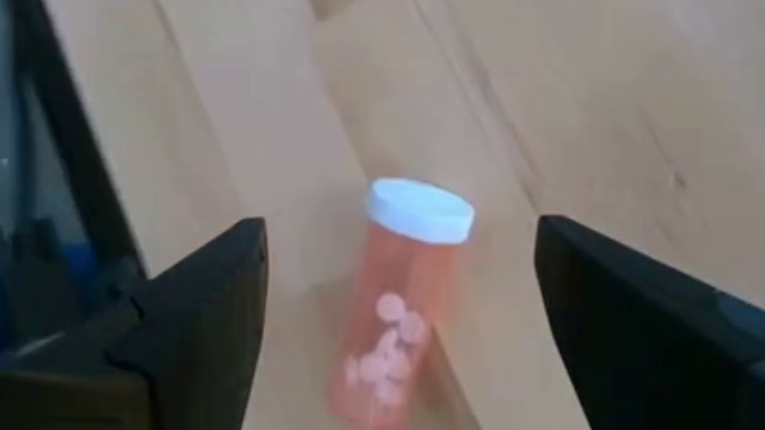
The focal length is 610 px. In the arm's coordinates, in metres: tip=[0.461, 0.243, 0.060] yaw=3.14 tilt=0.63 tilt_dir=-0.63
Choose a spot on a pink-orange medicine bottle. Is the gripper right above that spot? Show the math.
Pink-orange medicine bottle: at (423, 219)
Where the gripper would land: (503, 207)
Error right in the picture ≈ -0.012 m
Error up in the picture ≈ -0.001 m
Picture right, in the arm's axes = (cos(yaw), sin(yaw)) = (cos(3.14), sin(3.14)) = (-1.000, 0.002)
Picture up, in the arm's axes = (-sin(yaw), cos(yaw)) = (-0.002, -1.000)
Move = error right × picture right + error up × picture up = -0.012 × (-1.000, 0.002) + (-0.001) × (-0.002, -1.000) = (0.012, 0.001) m
New position = tip + move = (0.461, 0.243) + (0.012, 0.001) = (0.473, 0.244) m
Length of the move = √(0.012² + 0.001²) = 0.012 m
Lined up (within 0.02 m)? 0.012 < 0.02, so yes
